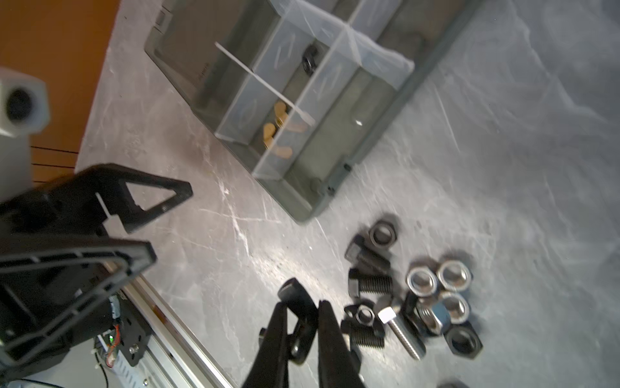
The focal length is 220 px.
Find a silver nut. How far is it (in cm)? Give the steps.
Location: (453, 272)
Opposite edges: (442, 285), (466, 267)
Apparent size = √((466 - 442)² + (285 - 267)²) = 30 px
True size ≈ 2.4 cm
Depth = focal length · true size / apparent size = 220 · 2.4 / 30 = 17.6 cm
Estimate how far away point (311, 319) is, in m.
0.088
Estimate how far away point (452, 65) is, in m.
0.196
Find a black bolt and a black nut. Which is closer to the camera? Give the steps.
Black bolt: at (362, 283), depth ≈ 20.2 cm
Black nut: at (461, 337), depth ≈ 17.8 cm
Compare the depths: 17.8 < 20.2
Closer to the camera: black nut
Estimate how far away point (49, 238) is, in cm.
11.6
